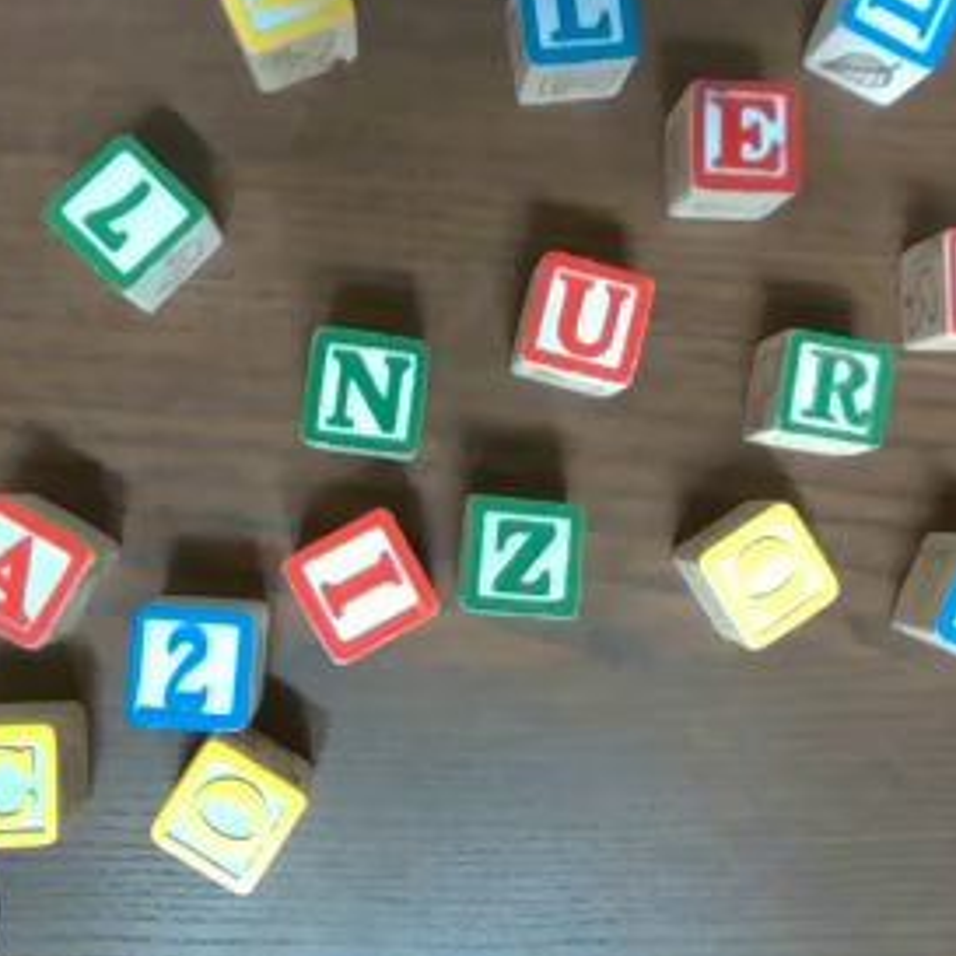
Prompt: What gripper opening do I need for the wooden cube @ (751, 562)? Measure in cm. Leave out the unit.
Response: 3.3

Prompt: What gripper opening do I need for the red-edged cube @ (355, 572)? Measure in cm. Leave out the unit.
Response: 3.1

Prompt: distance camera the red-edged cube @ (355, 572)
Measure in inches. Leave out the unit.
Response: 11.4

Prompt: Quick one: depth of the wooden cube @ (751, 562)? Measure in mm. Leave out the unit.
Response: 300

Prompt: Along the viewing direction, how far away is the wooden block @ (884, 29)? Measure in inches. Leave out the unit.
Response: 12.2

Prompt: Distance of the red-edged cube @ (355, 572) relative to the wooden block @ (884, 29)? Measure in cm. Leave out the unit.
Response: 20.4

